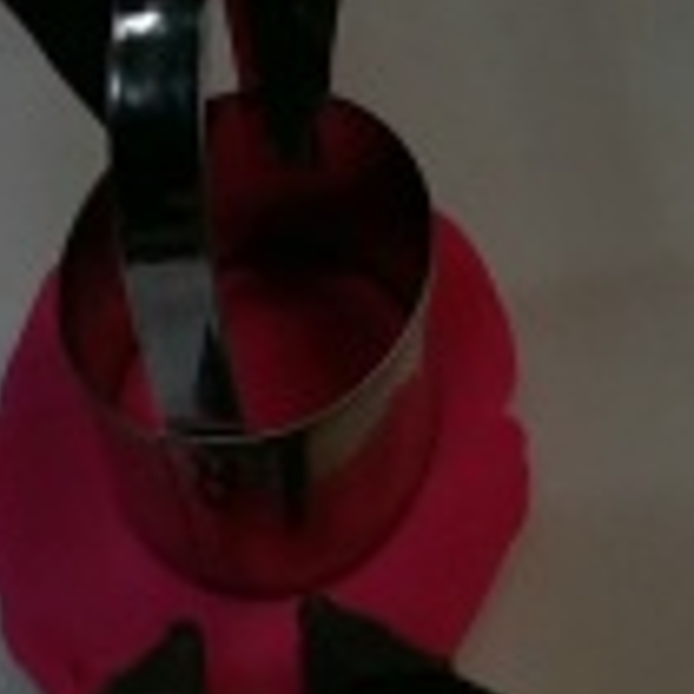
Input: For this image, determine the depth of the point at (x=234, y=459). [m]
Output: 0.122 m.
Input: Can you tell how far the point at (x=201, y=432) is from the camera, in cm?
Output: 12.0 cm.
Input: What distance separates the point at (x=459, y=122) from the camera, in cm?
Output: 20.3 cm.
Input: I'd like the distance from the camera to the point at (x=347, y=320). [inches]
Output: 6.0 in.
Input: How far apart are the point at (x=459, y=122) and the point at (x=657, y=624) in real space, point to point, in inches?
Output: 3.4 in.
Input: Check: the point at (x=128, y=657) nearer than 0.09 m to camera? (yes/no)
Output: No.
